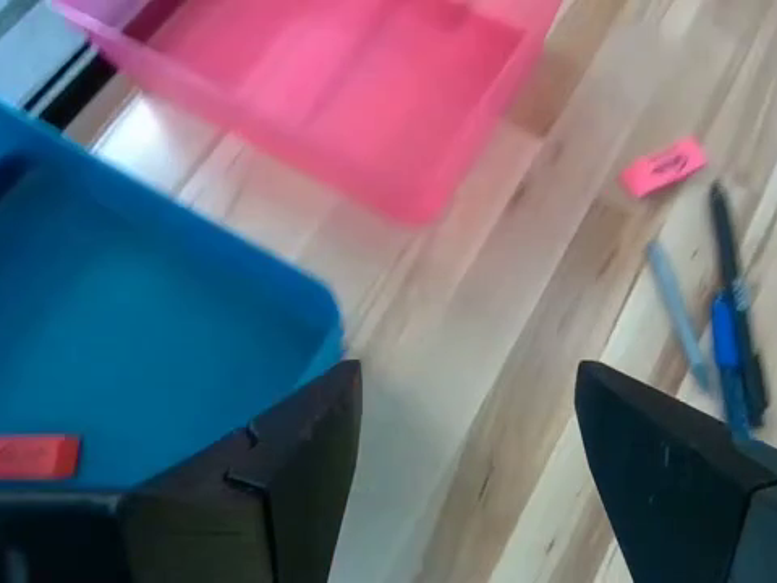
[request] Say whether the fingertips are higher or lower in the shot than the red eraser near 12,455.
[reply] Higher.
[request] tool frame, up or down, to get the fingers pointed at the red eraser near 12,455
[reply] down
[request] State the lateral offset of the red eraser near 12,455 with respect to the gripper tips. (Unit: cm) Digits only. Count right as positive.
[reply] -23
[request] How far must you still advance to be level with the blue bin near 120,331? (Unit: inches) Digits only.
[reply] 7
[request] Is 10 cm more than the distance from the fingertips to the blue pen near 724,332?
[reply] No.
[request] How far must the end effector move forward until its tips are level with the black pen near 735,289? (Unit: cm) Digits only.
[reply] 18
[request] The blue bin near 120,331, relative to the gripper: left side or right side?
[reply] left
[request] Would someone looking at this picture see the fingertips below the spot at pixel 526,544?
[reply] No.
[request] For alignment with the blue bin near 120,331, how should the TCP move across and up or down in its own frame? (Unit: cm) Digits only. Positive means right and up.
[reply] -19, -6
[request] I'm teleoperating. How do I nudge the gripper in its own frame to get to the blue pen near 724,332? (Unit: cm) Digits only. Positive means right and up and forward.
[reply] 15, -6, 16
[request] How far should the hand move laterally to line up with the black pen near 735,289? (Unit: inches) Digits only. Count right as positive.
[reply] 6
